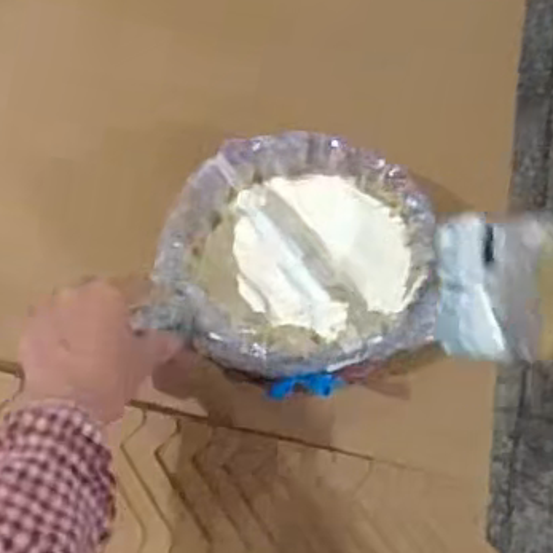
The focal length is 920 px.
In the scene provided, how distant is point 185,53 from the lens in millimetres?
863

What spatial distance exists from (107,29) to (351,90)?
0.24 m

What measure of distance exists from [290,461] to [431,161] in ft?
0.94

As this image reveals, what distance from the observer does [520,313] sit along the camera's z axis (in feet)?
1.52

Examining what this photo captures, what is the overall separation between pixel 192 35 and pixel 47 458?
53.1 cm

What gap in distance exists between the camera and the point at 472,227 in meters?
0.48

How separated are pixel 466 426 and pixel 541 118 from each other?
134.0 centimetres

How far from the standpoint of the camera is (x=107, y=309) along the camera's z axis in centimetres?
54.3

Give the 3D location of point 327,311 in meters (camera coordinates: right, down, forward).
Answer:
(0.035, 0.024, 0.622)

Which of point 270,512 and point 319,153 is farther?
point 319,153

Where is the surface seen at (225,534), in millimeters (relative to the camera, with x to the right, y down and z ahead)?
(-34, 174, 611)

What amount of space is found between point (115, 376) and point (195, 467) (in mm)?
138

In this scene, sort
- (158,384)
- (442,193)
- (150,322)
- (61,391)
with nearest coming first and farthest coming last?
(61,391), (150,322), (158,384), (442,193)

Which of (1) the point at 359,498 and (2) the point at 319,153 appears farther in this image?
(2) the point at 319,153

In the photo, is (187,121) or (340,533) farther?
(187,121)

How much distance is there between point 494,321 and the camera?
474 millimetres

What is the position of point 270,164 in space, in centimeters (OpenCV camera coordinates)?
(-0.5, -8.5, 71.5)

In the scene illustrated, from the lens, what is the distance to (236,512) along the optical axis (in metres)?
0.62

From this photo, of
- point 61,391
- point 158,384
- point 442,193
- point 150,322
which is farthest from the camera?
point 442,193

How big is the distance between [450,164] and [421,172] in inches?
0.96

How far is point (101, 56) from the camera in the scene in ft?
2.84

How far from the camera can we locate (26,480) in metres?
0.42

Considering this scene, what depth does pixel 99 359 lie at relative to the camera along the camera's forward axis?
52.0 cm
